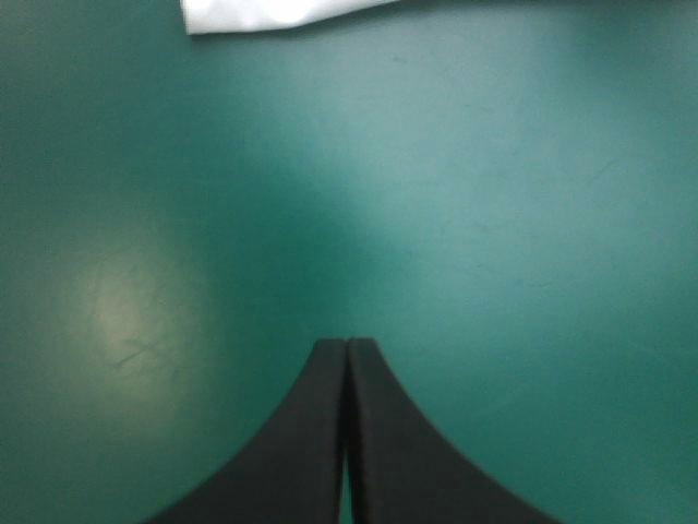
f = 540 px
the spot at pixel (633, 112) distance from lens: 25.2 centimeters.
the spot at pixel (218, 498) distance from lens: 6.3 centimeters.
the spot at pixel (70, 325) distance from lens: 25.3 centimeters.
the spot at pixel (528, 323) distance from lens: 26.1 centimeters.
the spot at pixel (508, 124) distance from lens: 25.0 centimeters.
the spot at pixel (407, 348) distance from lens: 26.0 centimeters.
